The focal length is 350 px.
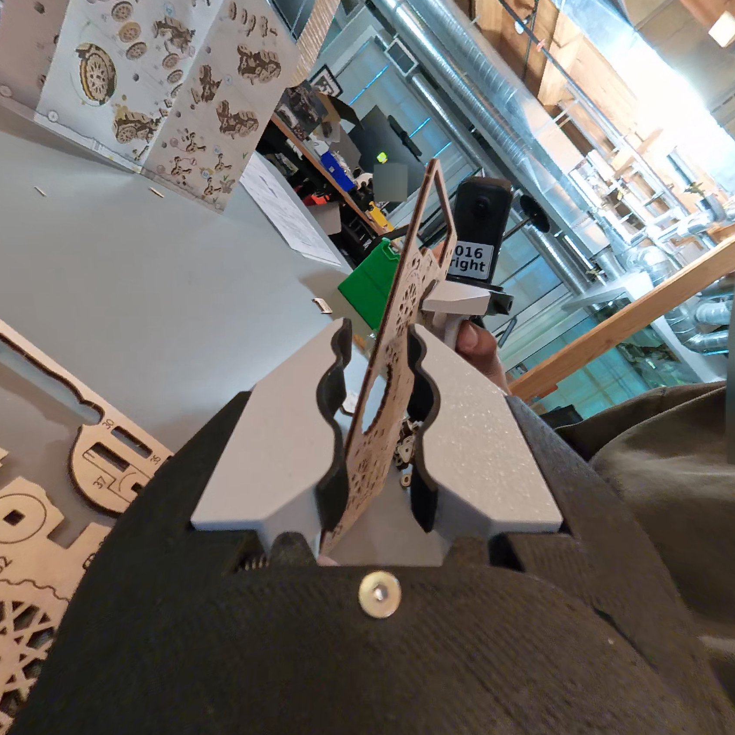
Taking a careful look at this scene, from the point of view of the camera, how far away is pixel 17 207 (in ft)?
0.536

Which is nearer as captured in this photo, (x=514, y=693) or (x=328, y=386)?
(x=514, y=693)

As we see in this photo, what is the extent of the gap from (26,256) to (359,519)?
0.691ft

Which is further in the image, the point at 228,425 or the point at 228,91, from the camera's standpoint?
the point at 228,91

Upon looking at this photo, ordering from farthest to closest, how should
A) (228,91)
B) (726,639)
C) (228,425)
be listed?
(228,91)
(726,639)
(228,425)

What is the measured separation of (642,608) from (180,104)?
0.364 metres

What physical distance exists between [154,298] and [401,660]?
209 mm

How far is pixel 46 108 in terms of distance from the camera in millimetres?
190

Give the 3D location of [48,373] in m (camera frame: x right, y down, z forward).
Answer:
(-0.109, 0.002, 0.126)

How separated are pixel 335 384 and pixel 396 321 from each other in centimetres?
5.6

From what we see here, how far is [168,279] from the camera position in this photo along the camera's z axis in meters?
0.219

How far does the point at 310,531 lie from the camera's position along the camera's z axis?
73 mm

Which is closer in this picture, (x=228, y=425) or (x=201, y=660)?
(x=201, y=660)

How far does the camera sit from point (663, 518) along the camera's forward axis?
0.230m

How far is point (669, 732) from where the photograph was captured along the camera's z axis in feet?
0.126

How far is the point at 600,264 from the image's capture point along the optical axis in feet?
15.497

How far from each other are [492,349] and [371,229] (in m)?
3.771

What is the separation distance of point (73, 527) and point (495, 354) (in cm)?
24.0

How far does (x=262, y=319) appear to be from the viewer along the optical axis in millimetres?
284

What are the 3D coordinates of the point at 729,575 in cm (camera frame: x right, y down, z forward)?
(20.4, 11.6, 18.9)

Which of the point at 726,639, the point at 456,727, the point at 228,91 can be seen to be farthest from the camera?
the point at 228,91

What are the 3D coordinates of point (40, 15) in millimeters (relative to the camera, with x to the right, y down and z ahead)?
(-171, -186, 187)

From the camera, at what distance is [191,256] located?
0.257 m
